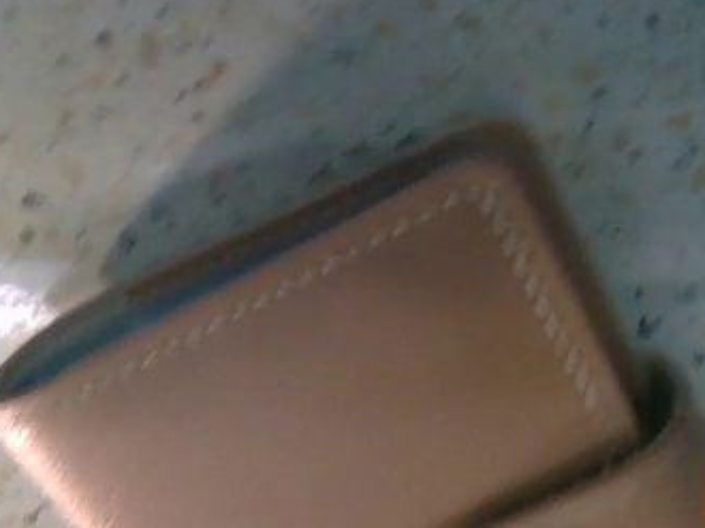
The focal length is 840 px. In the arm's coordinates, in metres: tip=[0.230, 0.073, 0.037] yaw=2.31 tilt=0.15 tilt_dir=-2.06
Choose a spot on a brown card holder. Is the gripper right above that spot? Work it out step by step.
Brown card holder: at (366, 439)
Where the gripper would land: (296, 431)
Gap right in the picture: about 0.008 m
Gap up in the picture: about -0.002 m
Picture right, in the arm's axes = (cos(yaw), sin(yaw)) = (cos(2.31), sin(2.31)) = (-0.674, 0.739)
Picture up, in the arm's axes = (-sin(yaw), cos(yaw)) = (-0.739, -0.674)
Move = gap right * picture right + gap up * picture up = 0.008 * (-0.674, 0.739) + (-0.002) * (-0.739, -0.674) = (-0.004, 0.007) m
Target = tip + move = (0.230, 0.073) + (-0.004, 0.007) = (0.226, 0.080) m
Length of the move = sqrt((-0.004)^2 + 0.007^2) = 0.008 m
Lined up (within 0.02 m)? 0.008 < 0.02, so yes
